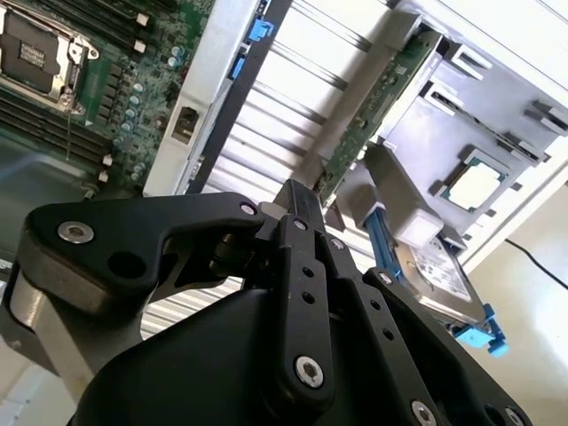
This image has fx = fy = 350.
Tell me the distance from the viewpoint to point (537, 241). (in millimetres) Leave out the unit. 1519
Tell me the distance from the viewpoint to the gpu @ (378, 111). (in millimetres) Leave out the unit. 284
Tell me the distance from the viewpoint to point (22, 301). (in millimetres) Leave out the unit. 70
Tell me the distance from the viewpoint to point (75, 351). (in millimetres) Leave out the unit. 61
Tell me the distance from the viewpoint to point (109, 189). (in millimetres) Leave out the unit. 361
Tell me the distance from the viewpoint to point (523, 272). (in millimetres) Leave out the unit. 1608
